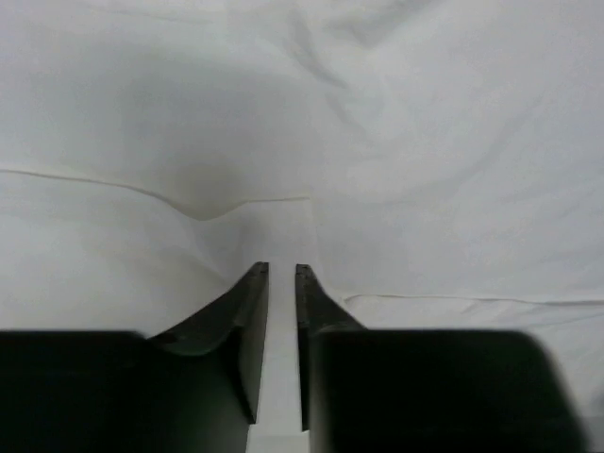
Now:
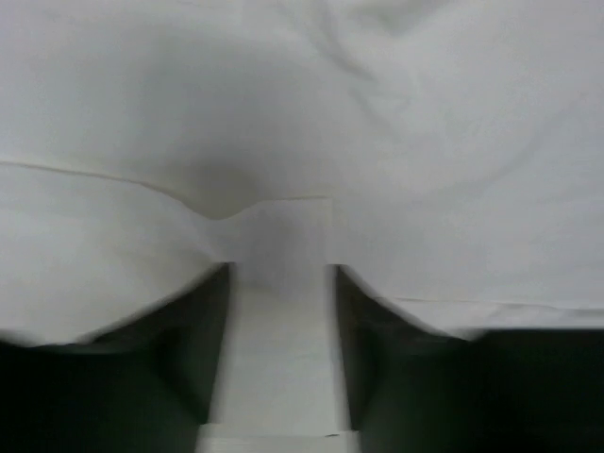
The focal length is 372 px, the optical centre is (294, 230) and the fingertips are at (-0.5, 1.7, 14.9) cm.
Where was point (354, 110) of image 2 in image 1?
[329, 116]
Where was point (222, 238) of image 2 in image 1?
[210, 239]
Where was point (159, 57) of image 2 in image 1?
[147, 70]
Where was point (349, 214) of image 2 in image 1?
[328, 214]
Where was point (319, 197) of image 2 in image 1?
[300, 198]
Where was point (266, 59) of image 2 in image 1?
[247, 70]
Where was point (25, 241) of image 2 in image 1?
[22, 246]
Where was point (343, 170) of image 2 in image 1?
[321, 172]
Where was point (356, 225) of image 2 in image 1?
[335, 224]
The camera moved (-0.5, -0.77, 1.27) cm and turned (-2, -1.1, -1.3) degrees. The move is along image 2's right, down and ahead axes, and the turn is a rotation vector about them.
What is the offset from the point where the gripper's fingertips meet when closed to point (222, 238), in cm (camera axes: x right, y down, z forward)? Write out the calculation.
Match in image 1: (210, 239)
Lens distortion: small
With the camera's turn undone = (210, 239) rotated by (2, 1.1, 1.3) degrees = (217, 224)
Disparity in y = 224 − 238 = -14 px
Pixels from centre = 224 − 230 = -6 px
Depth = (focal length × move down − pixels from centre × move ahead) / disparity = (372 × (-0.77) − (-6) × 1.27) / (-14) = (-286.44 − (-7.62)) / (-14) = -278.82 / (-14) = 19.9 cm
Right of the camera = (x − centre x) × depth / focal length = (222 − 294) × 19.9 / 372 = -3.9 cm
Down from the camera = (y − centre y) × depth / focal length = (238 − 230) × 19.9 / 372 = 0.4 cm
Offset = (right, down, depth) − fingertips = (-3.9, 0.4, 19.9) − (-0.5, 1.7, 14.9) = (-3.4, -1.3, 5.0) cm
Between the fingers? no
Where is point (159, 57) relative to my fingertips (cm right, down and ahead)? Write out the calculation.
Match in image 1: (147, 70)
Lens distortion: small
With the camera's turn undone = (147, 70) rotated by (2, 1.1, 1.3) degrees = (157, 52)
Disparity in y = 52 − 57 = -5 px, too small to triangulate
Depth by eye ≈ 15.5 cm
Right of the camera = (x − centre x) × depth / focal length = (159 − 294) × 15.5 / 372 = -5.6 cm
Down from the camera = (y − centre y) × depth / focal length = (57 − 230) × 15.5 / 372 = -7.2 cm
Offset = (right, down, depth) − fingertips = (-5.6, -7.2, 15.5) − (-0.5, 1.7, 14.9) = (-5.1, -8.9, 0.6) cm
Between the fingers? no
